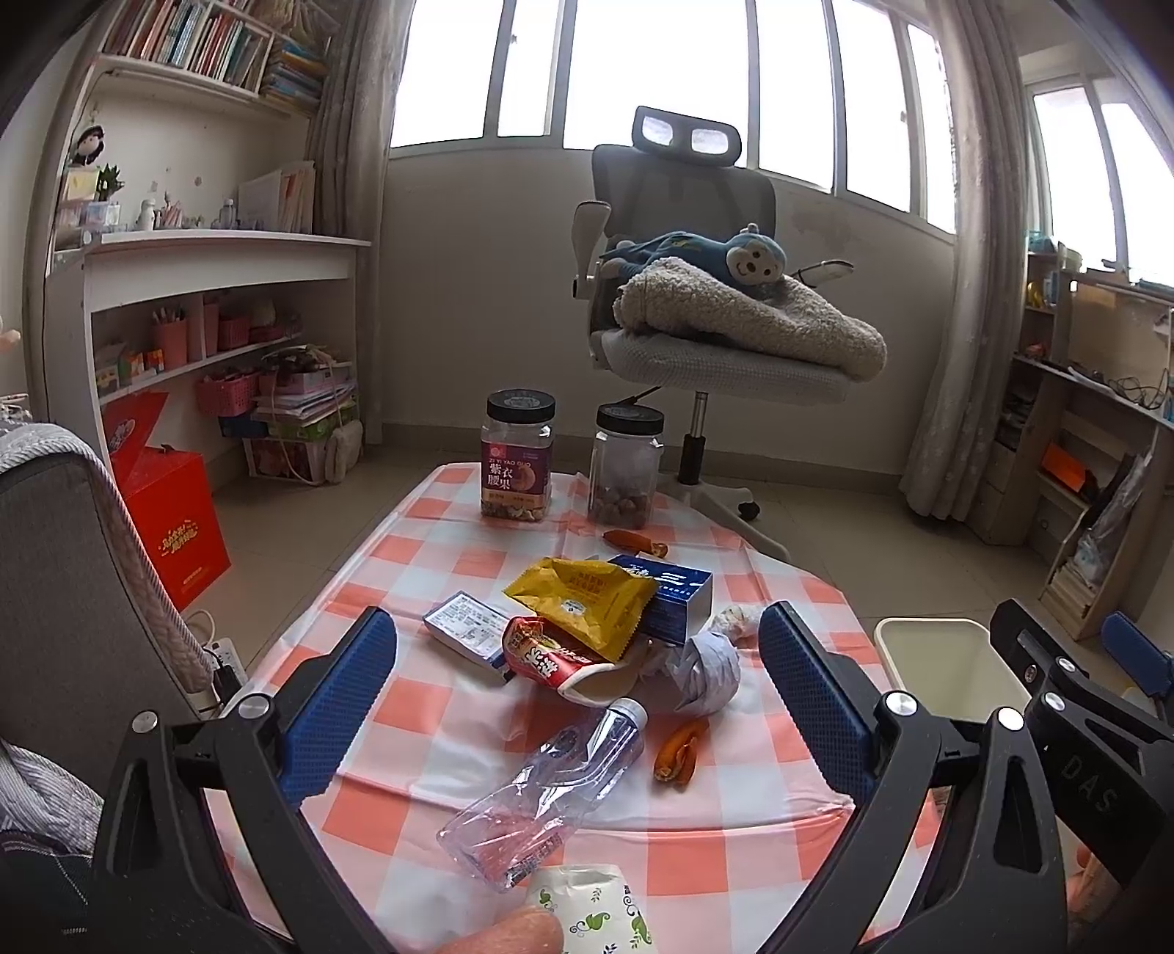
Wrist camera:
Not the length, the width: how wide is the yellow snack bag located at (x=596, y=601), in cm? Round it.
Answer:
That'd be about 7 centimetres.
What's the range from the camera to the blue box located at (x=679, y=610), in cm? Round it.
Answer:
It's 34 centimetres away.
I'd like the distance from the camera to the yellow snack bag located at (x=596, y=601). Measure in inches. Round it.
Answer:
Estimated at 15 inches.
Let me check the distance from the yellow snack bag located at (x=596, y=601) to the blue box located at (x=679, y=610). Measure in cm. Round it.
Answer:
Estimated: 7 centimetres.
